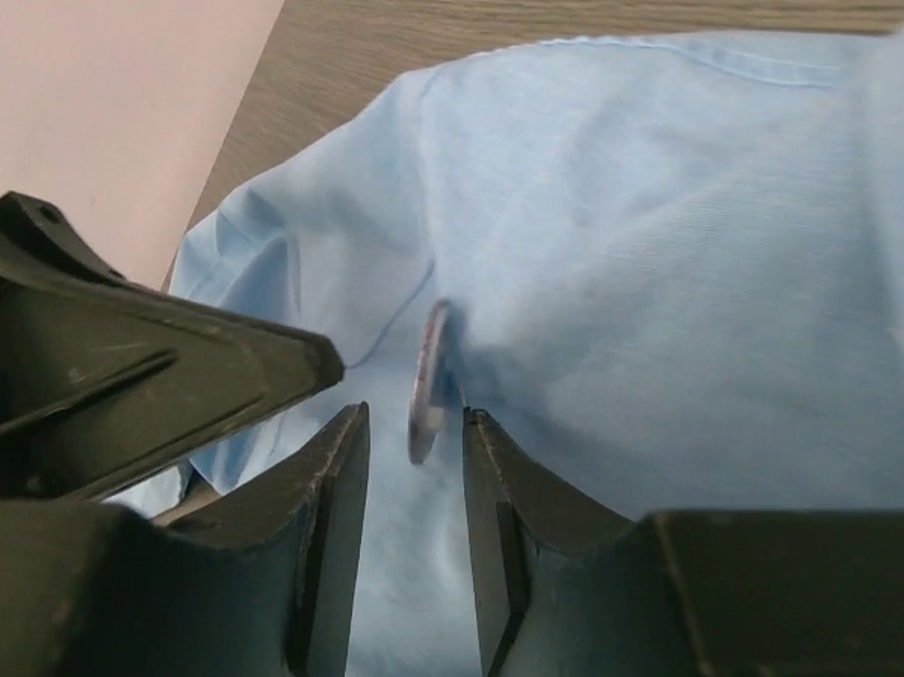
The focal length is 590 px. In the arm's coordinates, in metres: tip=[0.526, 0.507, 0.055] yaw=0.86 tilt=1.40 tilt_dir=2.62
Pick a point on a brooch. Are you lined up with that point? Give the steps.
Brooch: pixel (427, 384)
Spot straight below the gripper: (432, 427)
Offset right in the picture ≈ 0.001 m
Offset up in the picture ≈ 0.011 m
Picture right, in the arm's axes = (cos(yaw), sin(yaw)) = (cos(0.86), sin(0.86)) = (0.652, 0.758)
Picture up, in the arm's axes = (-sin(yaw), cos(yaw)) = (-0.758, 0.652)
Move = offset right × picture right + offset up × picture up = 0.001 × (0.652, 0.758) + 0.011 × (-0.758, 0.652) = (-0.008, 0.008) m
New position = tip + move = (0.526, 0.507) + (-0.008, 0.008) = (0.518, 0.515) m
Distance to move = √((-0.008)² + 0.008²) = 0.011 m
Lined up (within 0.02 m)? 0.011 < 0.02, so yes
